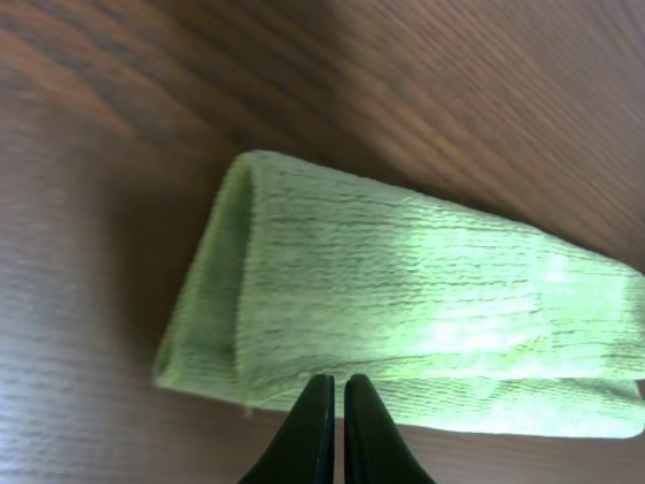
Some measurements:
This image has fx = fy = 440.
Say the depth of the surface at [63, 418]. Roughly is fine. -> 0.15 meters
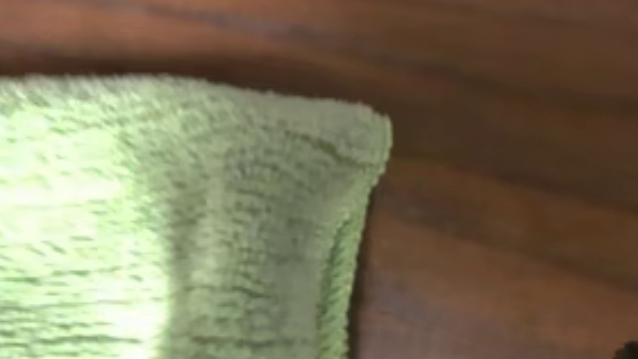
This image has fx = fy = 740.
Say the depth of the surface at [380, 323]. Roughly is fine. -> 0.16 meters
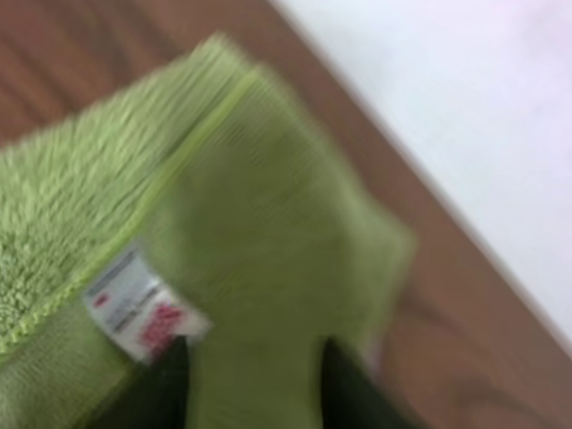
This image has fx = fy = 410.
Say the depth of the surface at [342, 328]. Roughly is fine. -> 0.22 meters
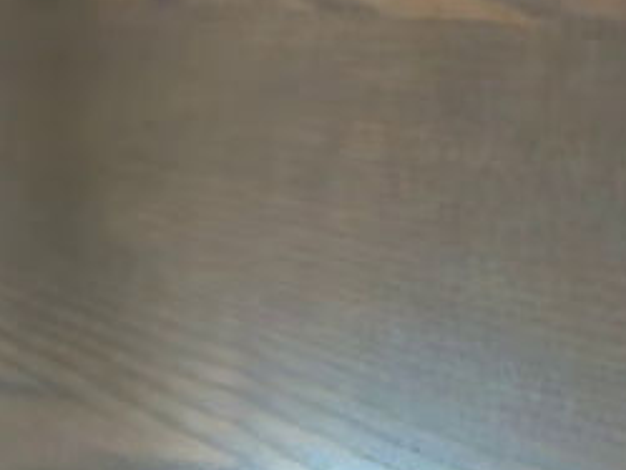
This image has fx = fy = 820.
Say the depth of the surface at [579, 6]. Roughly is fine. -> 0.28 meters
